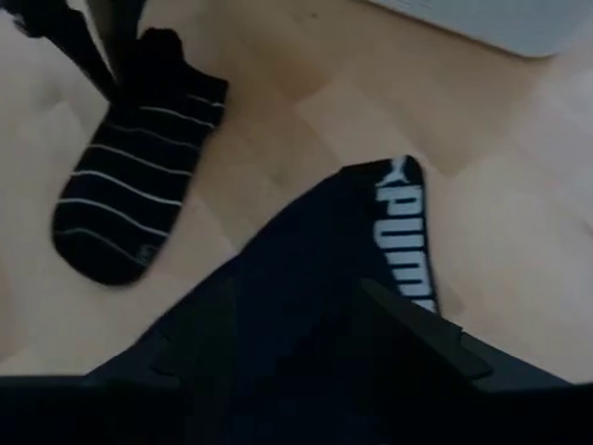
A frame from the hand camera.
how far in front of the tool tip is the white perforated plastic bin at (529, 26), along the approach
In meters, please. around 0.195 meters
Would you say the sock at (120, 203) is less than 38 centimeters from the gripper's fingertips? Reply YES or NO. YES
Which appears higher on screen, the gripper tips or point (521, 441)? the gripper tips
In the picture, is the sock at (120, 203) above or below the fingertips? above
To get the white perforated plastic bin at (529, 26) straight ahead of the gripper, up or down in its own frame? up
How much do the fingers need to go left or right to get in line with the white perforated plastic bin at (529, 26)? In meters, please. right 0.169 meters
